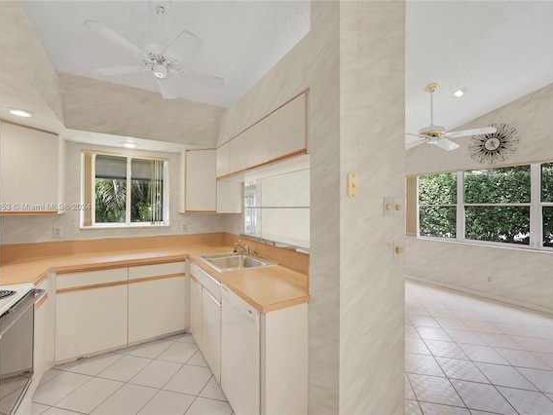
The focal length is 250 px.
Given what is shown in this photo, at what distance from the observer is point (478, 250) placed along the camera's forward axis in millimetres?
4099

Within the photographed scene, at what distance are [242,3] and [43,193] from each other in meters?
2.44

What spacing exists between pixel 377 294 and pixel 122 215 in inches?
122

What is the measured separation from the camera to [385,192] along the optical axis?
1562 millimetres

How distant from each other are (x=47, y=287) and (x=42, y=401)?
82 centimetres

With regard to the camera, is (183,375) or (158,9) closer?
(158,9)

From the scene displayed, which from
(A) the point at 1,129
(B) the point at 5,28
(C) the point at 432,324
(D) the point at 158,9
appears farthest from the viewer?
(C) the point at 432,324

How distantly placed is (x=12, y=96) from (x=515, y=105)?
5838mm

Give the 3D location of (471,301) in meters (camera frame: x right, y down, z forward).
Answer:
(3.01, 1.45, 3.82)

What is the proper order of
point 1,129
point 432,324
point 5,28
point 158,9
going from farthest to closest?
point 432,324 → point 1,129 → point 158,9 → point 5,28

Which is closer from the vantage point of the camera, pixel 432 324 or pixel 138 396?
pixel 138 396

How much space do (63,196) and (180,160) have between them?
1.31 m

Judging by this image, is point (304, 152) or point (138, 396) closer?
point (304, 152)

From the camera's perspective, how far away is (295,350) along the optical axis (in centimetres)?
150

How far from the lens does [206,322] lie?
2192 millimetres

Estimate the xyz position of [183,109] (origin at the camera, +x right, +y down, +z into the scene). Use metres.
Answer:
(-1.09, -1.15, 2.93)

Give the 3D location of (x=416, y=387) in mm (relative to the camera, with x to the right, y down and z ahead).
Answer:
(1133, 1455, 2013)

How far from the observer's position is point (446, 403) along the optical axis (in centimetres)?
184

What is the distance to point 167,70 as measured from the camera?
1.75m

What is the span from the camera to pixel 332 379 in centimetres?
137

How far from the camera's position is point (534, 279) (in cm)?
352

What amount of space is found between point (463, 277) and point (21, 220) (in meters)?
6.14

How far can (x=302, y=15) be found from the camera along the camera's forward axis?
185 cm
